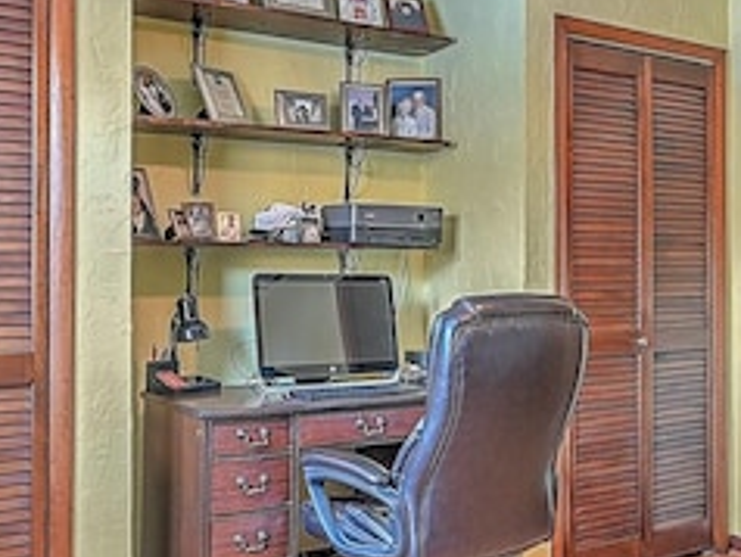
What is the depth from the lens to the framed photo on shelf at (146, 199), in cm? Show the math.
Edge pixels: (141, 166), (146, 238)
Actual size across the line of sight ≈ 23.1 cm
Size in pixels = √((146 - 141)² + (238 - 166)²) = 72 px
Focal length ≈ 910 px
Depth = focal length · actual size / size in pixels = 910 · 23.1 / 72 = 292.0 cm
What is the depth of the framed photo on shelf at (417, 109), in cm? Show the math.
Edge pixels: (418, 77), (418, 141)
Actual size across the line of sight ≈ 25.0 cm
Size in pixels = 141 - 77 = 64 px
Depth = focal length · actual size / size in pixels = 910 · 25.0 / 64 = 355.5 cm
